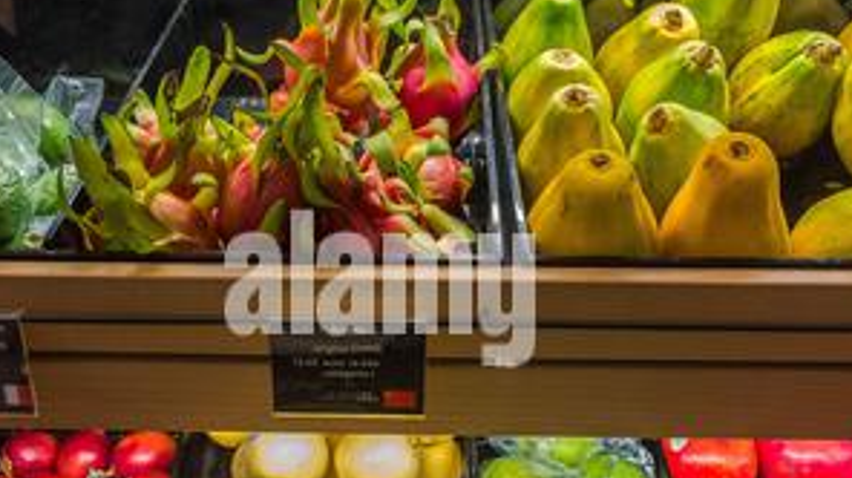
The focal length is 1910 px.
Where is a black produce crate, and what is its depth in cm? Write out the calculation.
Position in the image: (246, 93)
Edge pixels: (165, 41), (499, 156)
Size in pixels = √((499 - 165)² + (156 - 41)²) = 353 px
Real size ≈ 38.7 cm
Depth = focal length × real size / size in pixels = 1910 × 38.7 / 353 = 209.4 cm
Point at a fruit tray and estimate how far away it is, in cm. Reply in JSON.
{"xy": [798, 171], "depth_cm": 191.7}
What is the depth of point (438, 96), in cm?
190.9
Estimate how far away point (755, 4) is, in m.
1.955
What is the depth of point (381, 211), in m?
1.727
